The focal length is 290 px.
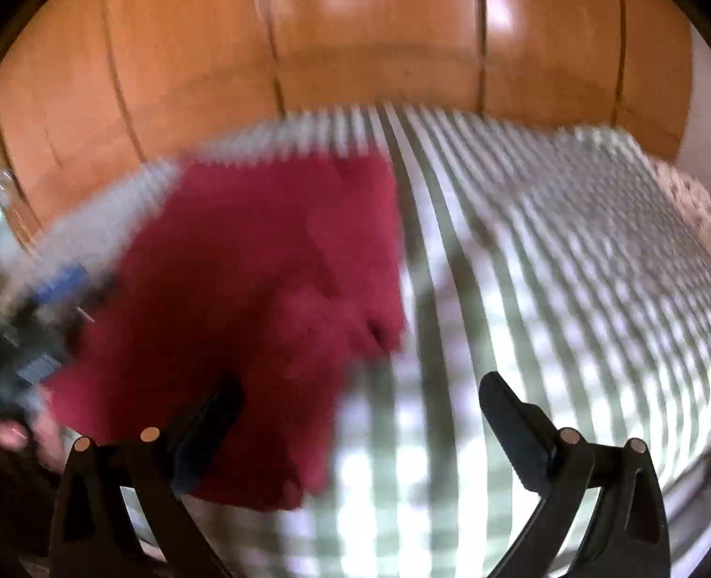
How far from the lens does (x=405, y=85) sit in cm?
47.7

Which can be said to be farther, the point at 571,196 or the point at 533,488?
the point at 571,196

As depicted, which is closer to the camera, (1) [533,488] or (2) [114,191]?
(1) [533,488]

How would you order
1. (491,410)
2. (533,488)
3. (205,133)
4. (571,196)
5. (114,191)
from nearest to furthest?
(533,488)
(491,410)
(571,196)
(114,191)
(205,133)

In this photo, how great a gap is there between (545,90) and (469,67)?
7.35 inches

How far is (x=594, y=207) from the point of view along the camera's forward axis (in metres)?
0.22

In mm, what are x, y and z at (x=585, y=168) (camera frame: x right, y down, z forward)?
(323, -172, 288)

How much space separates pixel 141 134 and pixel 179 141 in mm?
119

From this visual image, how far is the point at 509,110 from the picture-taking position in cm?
48.1

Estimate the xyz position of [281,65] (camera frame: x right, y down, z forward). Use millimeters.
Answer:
(-148, -453, 447)

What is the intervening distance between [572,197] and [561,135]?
10.67 inches

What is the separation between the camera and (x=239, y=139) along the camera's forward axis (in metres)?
0.44

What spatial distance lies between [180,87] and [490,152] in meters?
0.63

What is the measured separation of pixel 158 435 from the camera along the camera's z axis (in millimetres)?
61

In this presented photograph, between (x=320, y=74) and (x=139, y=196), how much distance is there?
408 millimetres

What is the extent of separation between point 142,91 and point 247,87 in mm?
266

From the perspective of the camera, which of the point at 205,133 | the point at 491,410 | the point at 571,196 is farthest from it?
the point at 205,133

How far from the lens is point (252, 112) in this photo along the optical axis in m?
0.51

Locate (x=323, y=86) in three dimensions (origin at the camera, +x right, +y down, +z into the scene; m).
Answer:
(-0.064, -0.411, 0.483)

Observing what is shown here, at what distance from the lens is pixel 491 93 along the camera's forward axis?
46.1 centimetres

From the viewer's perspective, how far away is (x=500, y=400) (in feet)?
0.29

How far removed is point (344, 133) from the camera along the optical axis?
1.199 feet

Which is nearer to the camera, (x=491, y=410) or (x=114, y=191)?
(x=491, y=410)
